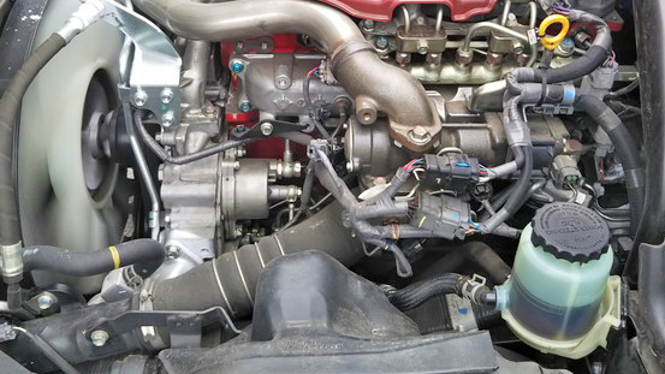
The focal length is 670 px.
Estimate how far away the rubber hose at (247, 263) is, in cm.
75.5
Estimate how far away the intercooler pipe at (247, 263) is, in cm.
75.5
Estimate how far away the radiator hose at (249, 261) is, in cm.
75.5
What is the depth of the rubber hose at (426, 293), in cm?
71.0
